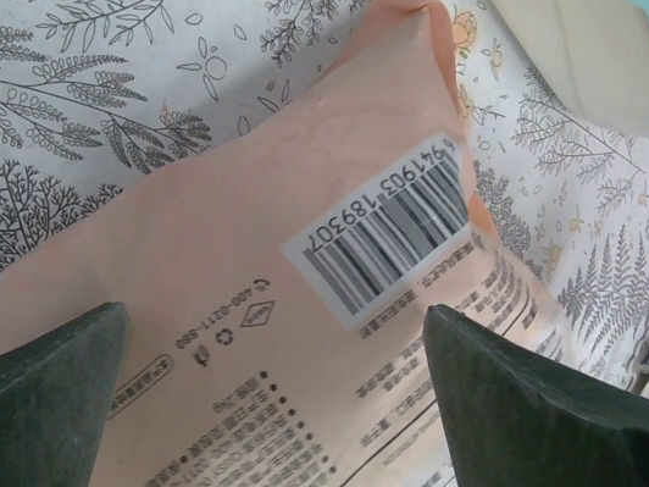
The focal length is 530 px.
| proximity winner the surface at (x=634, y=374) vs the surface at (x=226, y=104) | The surface at (x=226, y=104) |
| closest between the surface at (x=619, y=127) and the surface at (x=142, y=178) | The surface at (x=142, y=178) |
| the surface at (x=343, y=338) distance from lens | 16 cm |
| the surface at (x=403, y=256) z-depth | 17 cm |
